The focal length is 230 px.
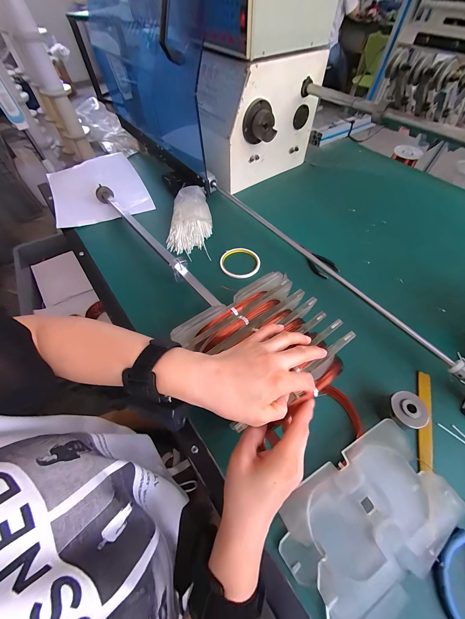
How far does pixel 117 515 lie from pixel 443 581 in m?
0.357

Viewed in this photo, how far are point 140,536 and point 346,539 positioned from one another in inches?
8.94

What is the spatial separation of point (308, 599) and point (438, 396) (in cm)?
32.2

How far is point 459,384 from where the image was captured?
1.219 feet

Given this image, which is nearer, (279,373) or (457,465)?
(279,373)

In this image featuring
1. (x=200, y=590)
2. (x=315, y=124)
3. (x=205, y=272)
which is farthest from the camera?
(x=315, y=124)

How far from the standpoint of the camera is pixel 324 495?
285mm

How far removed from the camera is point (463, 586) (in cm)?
26.1

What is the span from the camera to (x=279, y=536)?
0.275 meters

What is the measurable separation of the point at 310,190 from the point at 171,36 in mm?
509

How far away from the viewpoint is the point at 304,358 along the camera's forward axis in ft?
0.816

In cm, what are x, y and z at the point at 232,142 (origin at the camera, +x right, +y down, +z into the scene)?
(0.0, -41.8, 57.4)

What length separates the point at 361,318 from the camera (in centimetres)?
46.1

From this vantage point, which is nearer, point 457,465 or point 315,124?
point 457,465

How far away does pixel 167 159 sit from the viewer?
74.7 centimetres

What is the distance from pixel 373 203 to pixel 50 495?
835 millimetres

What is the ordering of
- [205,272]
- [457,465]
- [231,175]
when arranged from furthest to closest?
[231,175] → [205,272] → [457,465]

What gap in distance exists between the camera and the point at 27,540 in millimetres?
150

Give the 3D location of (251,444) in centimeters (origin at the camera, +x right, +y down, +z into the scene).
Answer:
(1.9, 13.6, 23.0)

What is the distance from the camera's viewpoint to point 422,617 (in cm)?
24.2

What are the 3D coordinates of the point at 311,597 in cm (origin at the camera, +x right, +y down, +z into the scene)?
(8.5, 30.9, 24.6)

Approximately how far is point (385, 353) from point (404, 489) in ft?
0.698

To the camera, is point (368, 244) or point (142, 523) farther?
point (368, 244)
